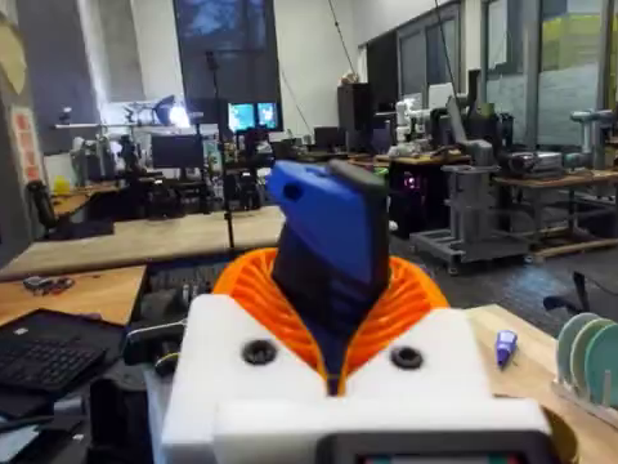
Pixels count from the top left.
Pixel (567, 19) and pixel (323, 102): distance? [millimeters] 3505
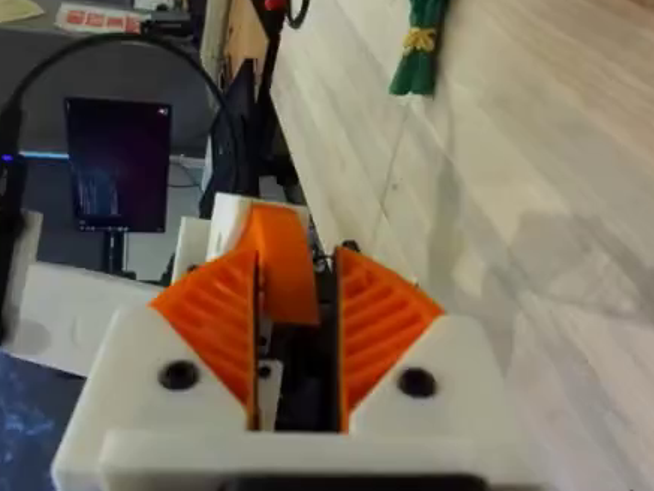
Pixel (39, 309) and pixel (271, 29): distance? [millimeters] 1176
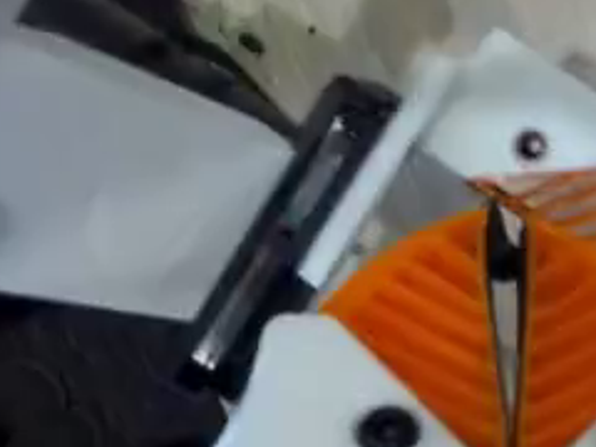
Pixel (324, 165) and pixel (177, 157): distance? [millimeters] 40
